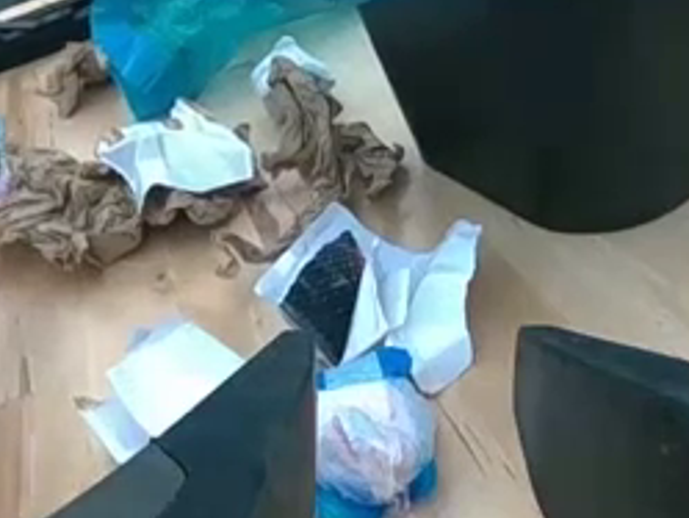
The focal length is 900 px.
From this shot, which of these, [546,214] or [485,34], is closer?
[485,34]

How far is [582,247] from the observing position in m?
0.362

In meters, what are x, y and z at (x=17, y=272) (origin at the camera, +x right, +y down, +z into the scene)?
(-0.171, 0.007, 0.465)

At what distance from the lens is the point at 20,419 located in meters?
0.373

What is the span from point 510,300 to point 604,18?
0.373 feet

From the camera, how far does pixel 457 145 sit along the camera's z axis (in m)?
0.399

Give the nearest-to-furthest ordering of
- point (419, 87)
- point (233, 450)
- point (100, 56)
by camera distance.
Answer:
1. point (233, 450)
2. point (419, 87)
3. point (100, 56)

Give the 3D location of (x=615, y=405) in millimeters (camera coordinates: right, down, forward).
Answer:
(24, 13, 81)

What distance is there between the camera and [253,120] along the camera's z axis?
1.705ft

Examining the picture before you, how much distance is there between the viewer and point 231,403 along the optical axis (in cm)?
8.2

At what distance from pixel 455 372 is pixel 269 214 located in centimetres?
15.4

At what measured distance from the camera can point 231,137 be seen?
1.522ft

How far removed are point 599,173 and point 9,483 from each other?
0.255 m

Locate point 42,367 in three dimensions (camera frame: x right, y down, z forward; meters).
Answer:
(-0.134, 0.047, 0.397)

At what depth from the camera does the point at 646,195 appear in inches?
13.84

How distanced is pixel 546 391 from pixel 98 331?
339 mm

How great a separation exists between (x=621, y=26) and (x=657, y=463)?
24.9 cm

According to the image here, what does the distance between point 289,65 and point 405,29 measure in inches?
4.18

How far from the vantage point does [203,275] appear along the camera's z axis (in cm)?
41.8

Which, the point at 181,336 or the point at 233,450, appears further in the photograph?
the point at 181,336

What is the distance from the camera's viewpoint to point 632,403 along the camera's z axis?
80 mm

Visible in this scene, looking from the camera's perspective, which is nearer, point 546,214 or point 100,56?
point 546,214

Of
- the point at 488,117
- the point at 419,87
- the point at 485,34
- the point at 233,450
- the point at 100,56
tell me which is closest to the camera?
the point at 233,450
